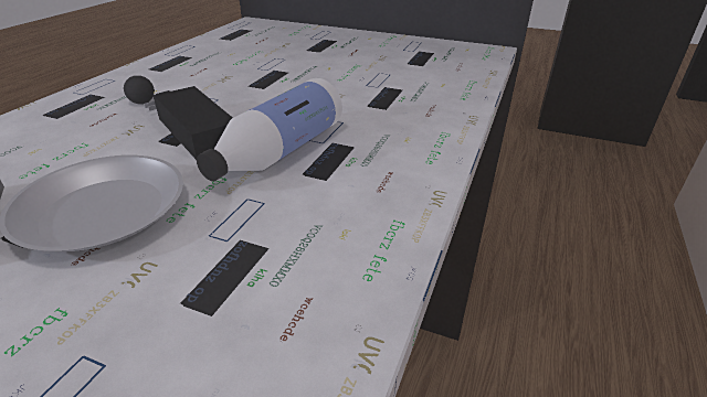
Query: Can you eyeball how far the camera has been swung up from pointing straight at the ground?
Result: 55 deg.
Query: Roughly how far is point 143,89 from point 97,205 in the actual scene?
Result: 9.7 in.
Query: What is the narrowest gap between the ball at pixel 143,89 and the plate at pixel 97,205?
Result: 6.8 in.
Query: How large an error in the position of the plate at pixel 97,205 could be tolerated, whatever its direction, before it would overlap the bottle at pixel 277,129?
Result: 0.7 in.
